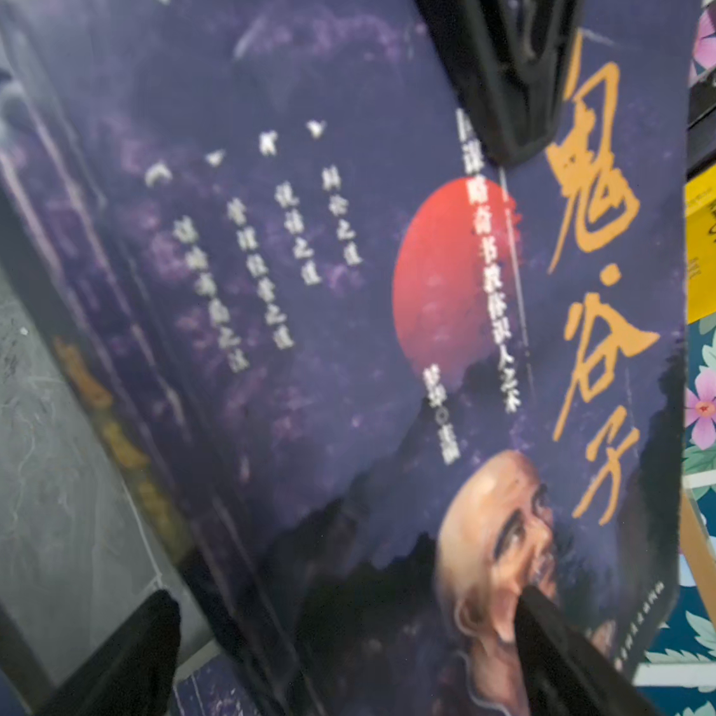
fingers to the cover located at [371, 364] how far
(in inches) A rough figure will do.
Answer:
2 inches
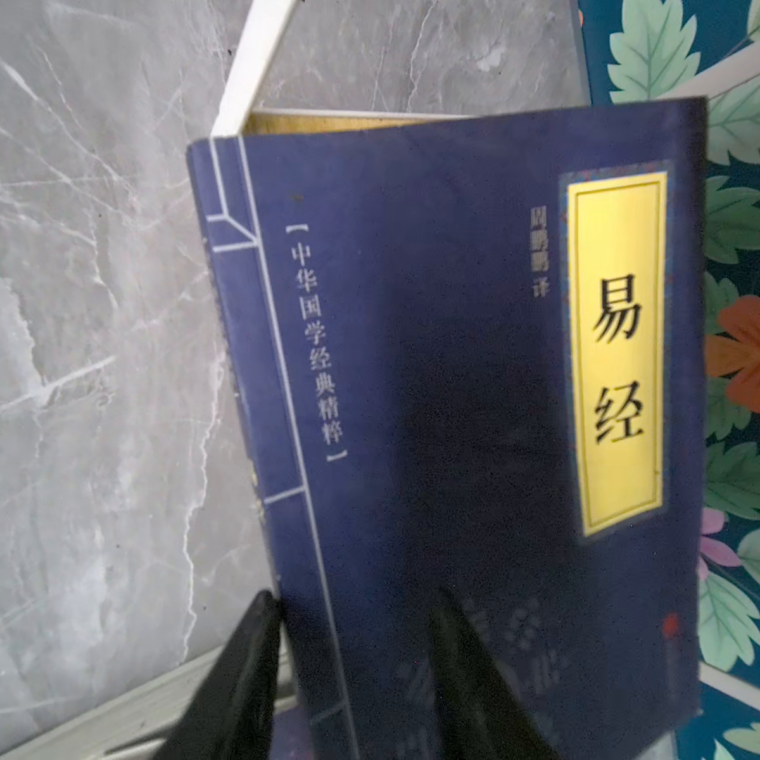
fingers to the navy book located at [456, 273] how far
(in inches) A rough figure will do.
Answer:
3 inches
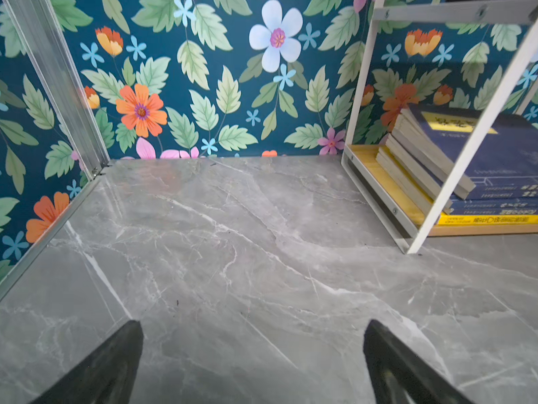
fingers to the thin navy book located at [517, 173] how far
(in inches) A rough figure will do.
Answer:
12 inches
